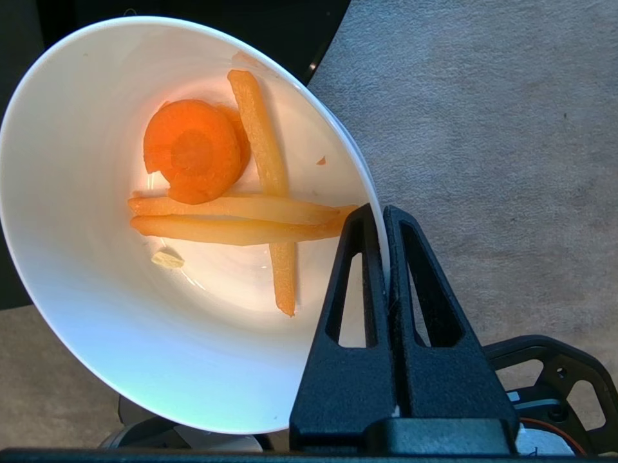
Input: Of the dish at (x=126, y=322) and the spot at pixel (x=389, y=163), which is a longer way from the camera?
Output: The spot at pixel (x=389, y=163)
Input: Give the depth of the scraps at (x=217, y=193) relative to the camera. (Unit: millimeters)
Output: Roughly 149 mm
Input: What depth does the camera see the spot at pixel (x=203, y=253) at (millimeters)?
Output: Roughly 170 mm
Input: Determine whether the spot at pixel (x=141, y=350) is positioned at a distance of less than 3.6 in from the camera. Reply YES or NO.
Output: NO
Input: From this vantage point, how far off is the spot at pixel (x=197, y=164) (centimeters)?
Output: Roughly 14.3 cm
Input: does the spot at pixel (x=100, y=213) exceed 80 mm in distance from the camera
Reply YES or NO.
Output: YES
